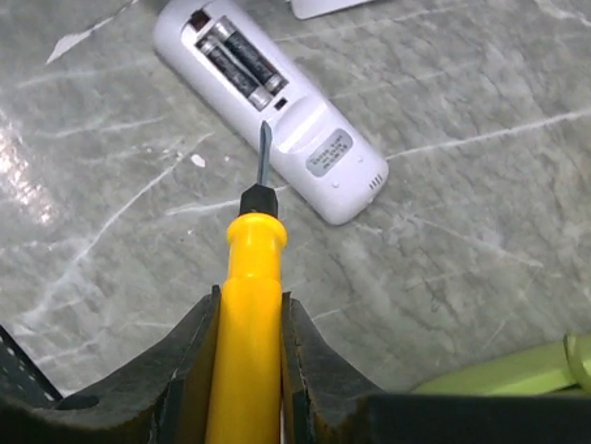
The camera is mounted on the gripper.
If you measured straight from the spot at (388, 80) to the spot at (120, 220) with a ruler, what would you get? Round it. 17 cm
In this image, which is closer: the spot at (140, 93) or the spot at (462, 370)? the spot at (140, 93)
How far off is the spot at (540, 159) from whoever took this picture? Round it. 31 cm
